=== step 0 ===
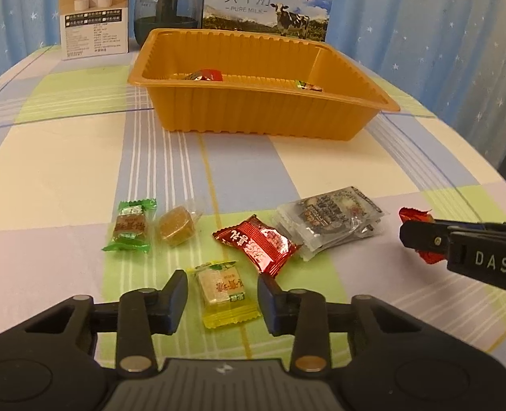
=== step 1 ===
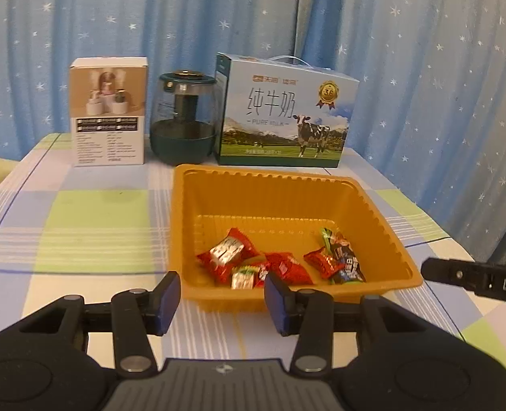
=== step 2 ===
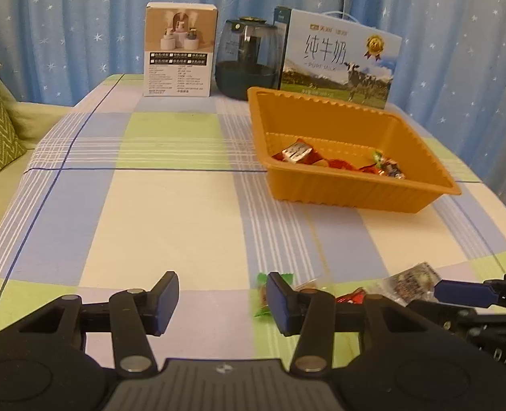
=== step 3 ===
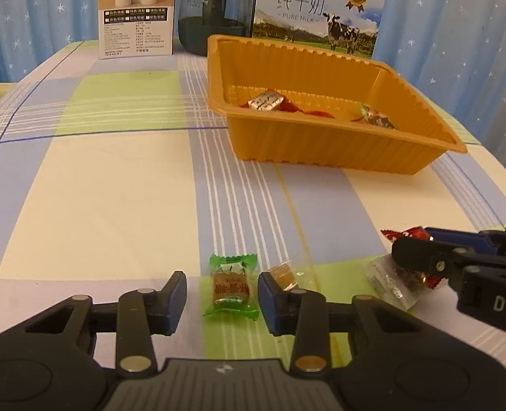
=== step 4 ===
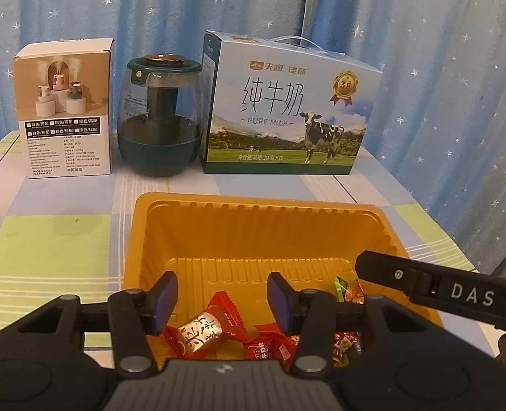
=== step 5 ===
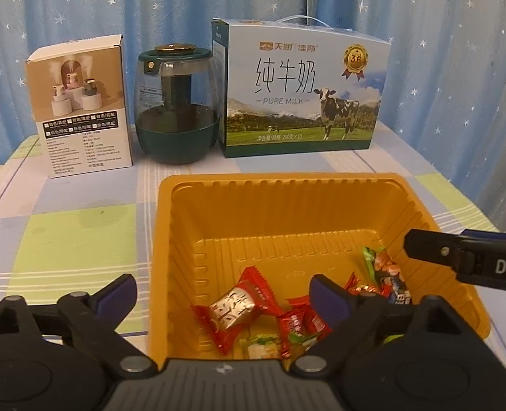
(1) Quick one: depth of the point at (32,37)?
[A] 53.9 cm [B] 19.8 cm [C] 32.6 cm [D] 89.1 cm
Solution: A
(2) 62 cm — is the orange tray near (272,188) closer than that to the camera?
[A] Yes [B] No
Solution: A
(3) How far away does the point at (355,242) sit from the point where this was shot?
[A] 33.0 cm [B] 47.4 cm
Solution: A
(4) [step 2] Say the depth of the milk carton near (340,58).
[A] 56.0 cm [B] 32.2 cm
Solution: A
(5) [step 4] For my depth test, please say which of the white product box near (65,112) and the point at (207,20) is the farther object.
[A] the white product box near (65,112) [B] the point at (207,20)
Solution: B
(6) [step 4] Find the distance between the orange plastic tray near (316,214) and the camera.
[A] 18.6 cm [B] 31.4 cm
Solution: B
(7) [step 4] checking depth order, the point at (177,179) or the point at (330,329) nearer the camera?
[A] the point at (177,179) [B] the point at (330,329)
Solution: B
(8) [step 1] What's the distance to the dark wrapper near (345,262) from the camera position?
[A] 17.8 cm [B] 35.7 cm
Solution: B
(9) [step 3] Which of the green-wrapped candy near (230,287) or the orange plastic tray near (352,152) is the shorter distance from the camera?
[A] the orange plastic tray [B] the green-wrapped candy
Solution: B
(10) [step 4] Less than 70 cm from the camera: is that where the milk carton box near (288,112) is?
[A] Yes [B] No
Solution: A
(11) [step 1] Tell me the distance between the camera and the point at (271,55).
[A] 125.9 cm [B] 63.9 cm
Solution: B
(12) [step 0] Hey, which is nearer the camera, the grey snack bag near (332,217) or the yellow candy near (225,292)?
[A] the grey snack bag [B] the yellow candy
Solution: B
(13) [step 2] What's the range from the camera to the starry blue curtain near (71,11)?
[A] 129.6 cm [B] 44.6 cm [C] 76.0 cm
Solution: C
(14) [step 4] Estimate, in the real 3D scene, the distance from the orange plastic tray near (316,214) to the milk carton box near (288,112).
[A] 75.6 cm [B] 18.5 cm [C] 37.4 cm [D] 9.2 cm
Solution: B
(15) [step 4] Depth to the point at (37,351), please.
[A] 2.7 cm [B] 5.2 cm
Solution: B
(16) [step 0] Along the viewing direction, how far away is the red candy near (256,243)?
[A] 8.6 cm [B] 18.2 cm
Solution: B
